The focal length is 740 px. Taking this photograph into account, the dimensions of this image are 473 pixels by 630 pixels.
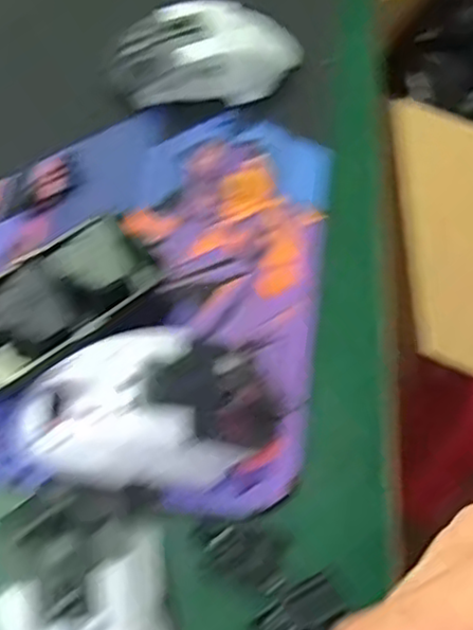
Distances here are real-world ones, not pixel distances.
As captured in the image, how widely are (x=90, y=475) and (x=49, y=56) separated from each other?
0.399 meters

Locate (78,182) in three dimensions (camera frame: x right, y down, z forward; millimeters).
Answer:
(-90, -76, 433)

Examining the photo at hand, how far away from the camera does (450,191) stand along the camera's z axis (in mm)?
522

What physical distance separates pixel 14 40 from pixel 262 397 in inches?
15.36

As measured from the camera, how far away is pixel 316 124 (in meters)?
0.465

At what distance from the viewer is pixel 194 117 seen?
1.540 feet

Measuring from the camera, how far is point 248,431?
34.7 centimetres

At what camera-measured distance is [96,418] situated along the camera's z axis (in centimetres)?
33.2

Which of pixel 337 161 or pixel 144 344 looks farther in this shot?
pixel 337 161

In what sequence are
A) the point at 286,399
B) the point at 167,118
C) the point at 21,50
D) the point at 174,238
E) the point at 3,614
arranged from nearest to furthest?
the point at 3,614, the point at 286,399, the point at 174,238, the point at 167,118, the point at 21,50

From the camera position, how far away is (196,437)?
33.0cm

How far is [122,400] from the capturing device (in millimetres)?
330

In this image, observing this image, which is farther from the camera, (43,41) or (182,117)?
(43,41)

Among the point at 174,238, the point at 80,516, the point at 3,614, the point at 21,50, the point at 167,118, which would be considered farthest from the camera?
the point at 21,50

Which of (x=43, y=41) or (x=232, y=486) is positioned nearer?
(x=232, y=486)

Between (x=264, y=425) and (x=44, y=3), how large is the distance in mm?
417

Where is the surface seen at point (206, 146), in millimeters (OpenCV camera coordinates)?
(-18, -102, 455)

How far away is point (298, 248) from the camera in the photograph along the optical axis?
413 mm

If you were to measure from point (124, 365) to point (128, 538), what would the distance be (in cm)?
7.6

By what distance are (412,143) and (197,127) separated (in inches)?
6.71

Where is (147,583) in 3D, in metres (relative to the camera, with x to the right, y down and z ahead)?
(-0.037, 0.112, 0.309)

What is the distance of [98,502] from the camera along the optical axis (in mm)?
331

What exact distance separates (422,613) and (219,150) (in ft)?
1.052
